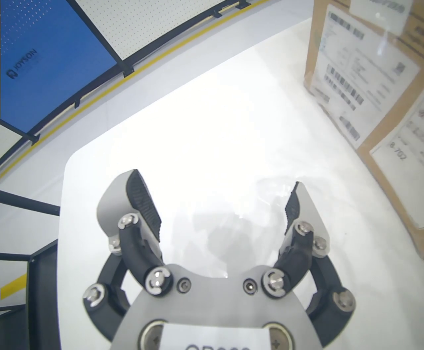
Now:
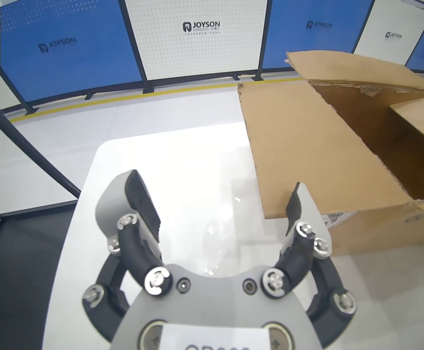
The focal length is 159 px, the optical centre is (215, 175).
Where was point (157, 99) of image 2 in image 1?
[140, 77]
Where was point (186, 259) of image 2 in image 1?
hidden
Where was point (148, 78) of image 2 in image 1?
[122, 58]
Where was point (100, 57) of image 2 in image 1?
[66, 56]
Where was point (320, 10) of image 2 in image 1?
out of view
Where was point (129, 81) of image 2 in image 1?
[105, 70]
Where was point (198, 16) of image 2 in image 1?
out of view
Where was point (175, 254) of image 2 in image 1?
hidden
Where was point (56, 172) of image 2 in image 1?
[45, 206]
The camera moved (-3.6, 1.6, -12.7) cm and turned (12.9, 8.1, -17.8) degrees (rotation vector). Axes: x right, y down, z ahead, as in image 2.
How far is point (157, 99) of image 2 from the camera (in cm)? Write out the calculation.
Same point in image 1: (140, 77)
Lens distortion: small
Corrected for the turn = (140, 77) rotated by (-12.9, -8.1, 17.8) degrees = (149, 97)
Shift in x = 149 - 157 = -8 px, too small to triangulate
Depth ≈ 184.9 cm
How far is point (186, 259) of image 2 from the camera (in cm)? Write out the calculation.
Same point in image 1: hidden, so can't triangulate
Depth ≈ 23.7 cm
